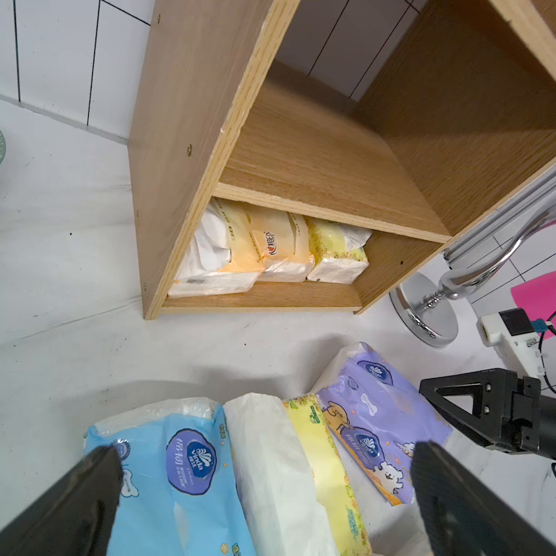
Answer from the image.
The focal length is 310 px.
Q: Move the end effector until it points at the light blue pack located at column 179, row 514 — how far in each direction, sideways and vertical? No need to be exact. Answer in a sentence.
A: The offset is 5 centimeters left and 12 centimeters down.
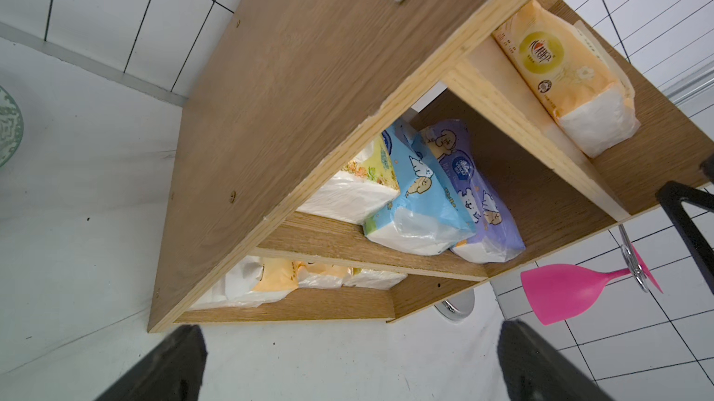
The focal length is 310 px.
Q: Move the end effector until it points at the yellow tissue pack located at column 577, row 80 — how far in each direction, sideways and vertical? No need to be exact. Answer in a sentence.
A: The offset is 19 centimeters right and 3 centimeters up.
